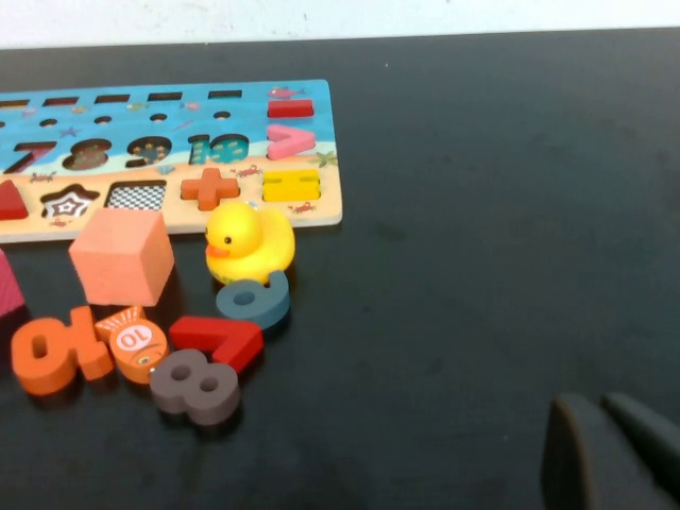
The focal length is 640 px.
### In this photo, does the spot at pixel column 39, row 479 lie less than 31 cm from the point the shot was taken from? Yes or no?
Yes.

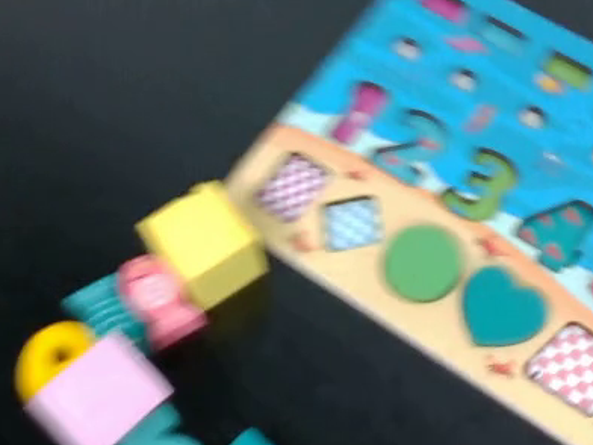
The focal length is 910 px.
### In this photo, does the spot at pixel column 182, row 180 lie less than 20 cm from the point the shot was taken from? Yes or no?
No.

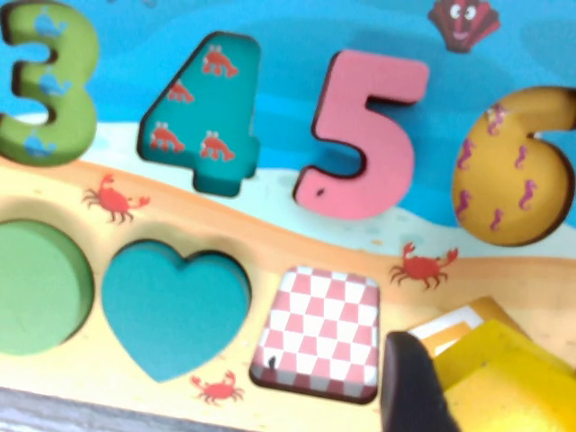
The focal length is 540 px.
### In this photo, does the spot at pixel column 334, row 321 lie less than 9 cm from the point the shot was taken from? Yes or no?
No.

